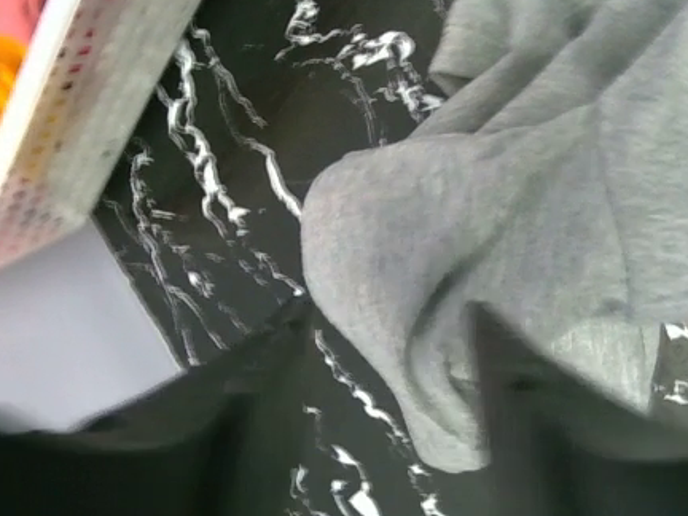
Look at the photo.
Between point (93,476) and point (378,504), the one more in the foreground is point (93,476).
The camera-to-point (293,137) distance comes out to 0.321 m.
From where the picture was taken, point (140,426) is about 0.076 m away.
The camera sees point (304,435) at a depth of 0.359 m.
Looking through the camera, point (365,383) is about 0.326 m away.
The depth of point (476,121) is 0.223 m.
